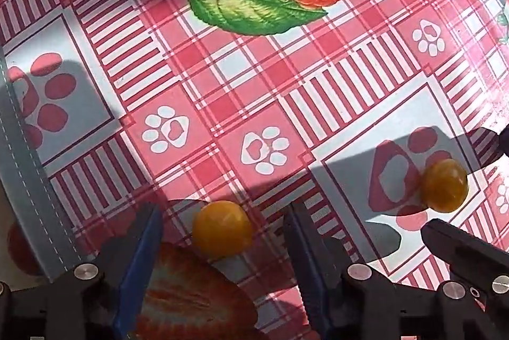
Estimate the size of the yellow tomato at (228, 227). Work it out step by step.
Real size ≈ 2.3 cm
Endpoints: (191, 236), (252, 222)
Apparent size = √((252 - 191)² + (236 - 222)²) = 63 px
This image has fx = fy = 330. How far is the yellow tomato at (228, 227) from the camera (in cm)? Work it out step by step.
Distance from the camera = focal length × real size / apparent size = 330 × 2.3 / 63 = 12.0 cm
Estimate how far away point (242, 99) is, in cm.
13.4
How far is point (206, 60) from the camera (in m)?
0.137
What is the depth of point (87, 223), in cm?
13.0
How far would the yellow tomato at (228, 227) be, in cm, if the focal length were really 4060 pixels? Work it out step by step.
Distance from the camera = focal length × real size / apparent size = 4060 × 2.3 / 63 = 148.2 cm
